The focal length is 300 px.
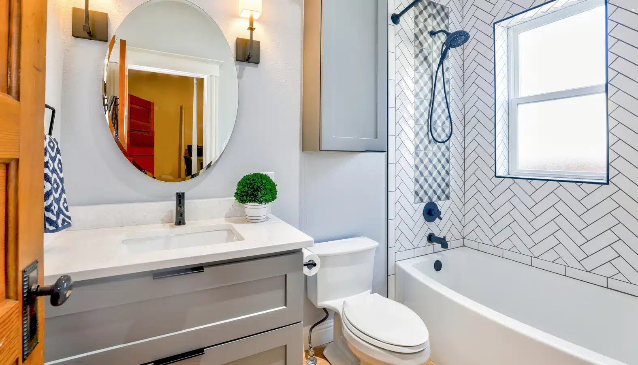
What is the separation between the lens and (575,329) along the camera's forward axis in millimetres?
1719

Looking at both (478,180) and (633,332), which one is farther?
(478,180)

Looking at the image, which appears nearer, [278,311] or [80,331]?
[80,331]

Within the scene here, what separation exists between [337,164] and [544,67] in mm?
1643

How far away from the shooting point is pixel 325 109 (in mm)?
1605

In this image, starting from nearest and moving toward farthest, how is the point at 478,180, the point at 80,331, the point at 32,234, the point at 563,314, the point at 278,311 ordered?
the point at 32,234, the point at 80,331, the point at 278,311, the point at 563,314, the point at 478,180

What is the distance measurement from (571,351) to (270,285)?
121 centimetres

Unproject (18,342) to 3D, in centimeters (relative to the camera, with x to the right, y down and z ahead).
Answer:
(-51, 27, 51)

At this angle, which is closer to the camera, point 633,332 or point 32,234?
point 32,234

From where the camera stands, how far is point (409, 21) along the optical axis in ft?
7.13

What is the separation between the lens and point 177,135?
1.48 m

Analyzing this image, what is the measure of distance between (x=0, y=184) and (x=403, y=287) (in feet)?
6.79

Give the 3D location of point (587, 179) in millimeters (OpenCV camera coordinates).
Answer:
(1673, -16, 1863)

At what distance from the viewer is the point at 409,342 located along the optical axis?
4.13ft

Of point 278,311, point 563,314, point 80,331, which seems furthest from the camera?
point 563,314

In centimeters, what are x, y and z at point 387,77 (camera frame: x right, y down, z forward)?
(46, -70, 201)

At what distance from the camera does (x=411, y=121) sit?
2195 mm

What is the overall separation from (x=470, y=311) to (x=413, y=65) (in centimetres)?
166

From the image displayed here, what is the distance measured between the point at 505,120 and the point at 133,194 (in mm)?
2521

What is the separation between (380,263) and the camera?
2113mm

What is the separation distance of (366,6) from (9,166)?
1762mm

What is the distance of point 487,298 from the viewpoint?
2.14m

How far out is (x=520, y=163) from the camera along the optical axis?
2.27 meters
